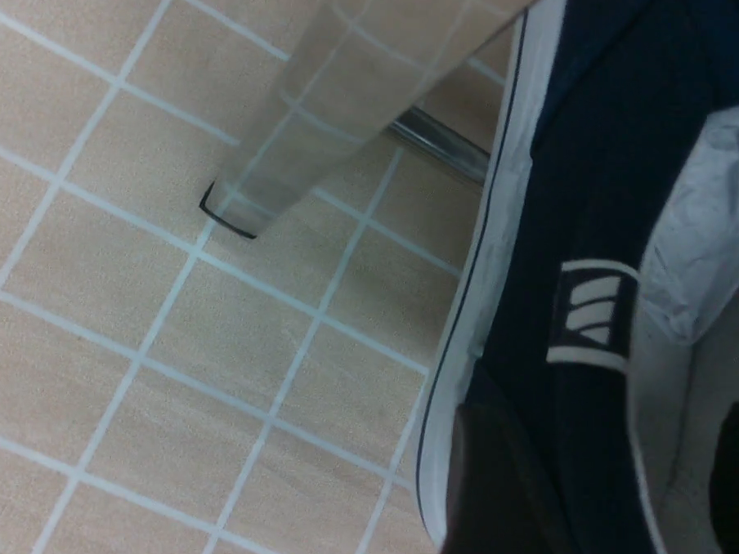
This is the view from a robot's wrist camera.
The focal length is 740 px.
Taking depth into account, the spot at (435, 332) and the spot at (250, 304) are seven centimetres apart.
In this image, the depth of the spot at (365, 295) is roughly twenty-six centimetres.
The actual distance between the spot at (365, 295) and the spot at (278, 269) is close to three centimetres.
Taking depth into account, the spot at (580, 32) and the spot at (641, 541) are eleven centimetres apart.
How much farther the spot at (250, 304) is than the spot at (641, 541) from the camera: thirteen centimetres.
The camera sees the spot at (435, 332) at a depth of twenty-seven centimetres.
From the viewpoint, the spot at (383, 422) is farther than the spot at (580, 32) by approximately nine centimetres.
